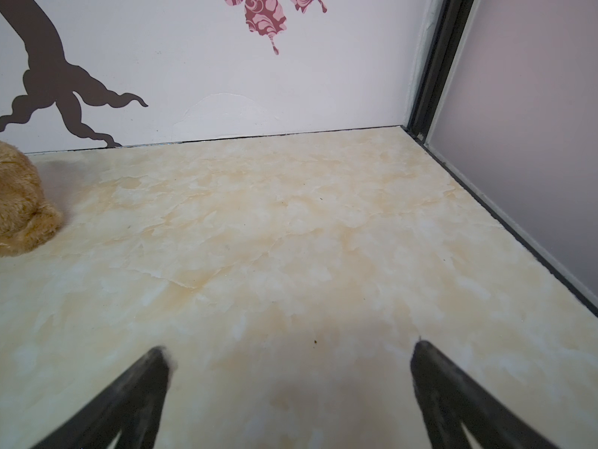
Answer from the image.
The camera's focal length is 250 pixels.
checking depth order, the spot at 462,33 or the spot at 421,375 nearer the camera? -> the spot at 421,375
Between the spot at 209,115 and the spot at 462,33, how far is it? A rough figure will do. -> 417mm
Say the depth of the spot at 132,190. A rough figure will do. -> 316mm
